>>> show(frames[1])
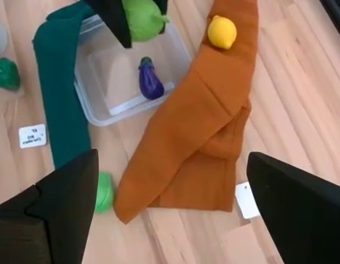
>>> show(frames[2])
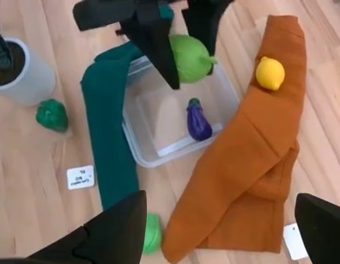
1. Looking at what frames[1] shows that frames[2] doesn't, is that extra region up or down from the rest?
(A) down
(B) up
(A) down
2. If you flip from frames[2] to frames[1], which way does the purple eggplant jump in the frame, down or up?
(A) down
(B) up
(B) up
